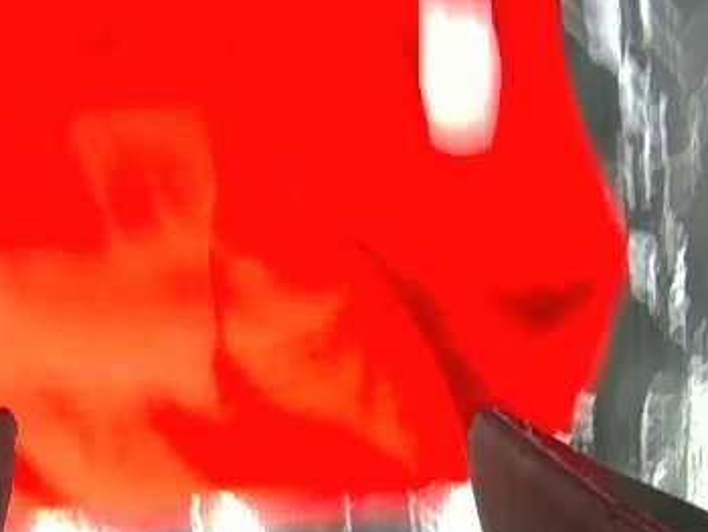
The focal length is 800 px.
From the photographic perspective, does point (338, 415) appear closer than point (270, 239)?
No

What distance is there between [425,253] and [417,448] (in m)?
0.067

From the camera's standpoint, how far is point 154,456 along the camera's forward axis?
258 mm

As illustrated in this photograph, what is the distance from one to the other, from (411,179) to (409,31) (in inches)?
1.54

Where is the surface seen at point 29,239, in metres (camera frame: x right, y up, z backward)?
(-0.095, 0.008, -0.223)

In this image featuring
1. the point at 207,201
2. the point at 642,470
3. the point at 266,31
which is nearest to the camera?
the point at 266,31

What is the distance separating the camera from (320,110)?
0.214 meters

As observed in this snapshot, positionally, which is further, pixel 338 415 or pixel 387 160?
pixel 338 415

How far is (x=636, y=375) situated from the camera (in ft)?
0.858

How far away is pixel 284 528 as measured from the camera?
295 millimetres

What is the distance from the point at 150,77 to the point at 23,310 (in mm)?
80

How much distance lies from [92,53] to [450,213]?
0.106 m

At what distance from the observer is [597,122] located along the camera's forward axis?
0.222 meters

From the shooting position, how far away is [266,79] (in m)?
0.210

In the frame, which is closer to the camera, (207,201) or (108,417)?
(207,201)

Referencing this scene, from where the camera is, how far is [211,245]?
22.9cm

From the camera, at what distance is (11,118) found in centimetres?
21.5

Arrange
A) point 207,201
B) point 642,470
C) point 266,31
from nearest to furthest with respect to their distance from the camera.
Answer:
point 266,31
point 207,201
point 642,470

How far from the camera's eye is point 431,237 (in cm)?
23.1

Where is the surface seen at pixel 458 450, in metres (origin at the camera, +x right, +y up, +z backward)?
(0.033, -0.059, -0.257)

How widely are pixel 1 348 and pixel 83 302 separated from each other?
33 millimetres

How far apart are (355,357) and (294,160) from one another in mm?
64

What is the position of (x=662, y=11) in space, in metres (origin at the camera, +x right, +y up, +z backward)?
(0.075, 0.062, -0.209)
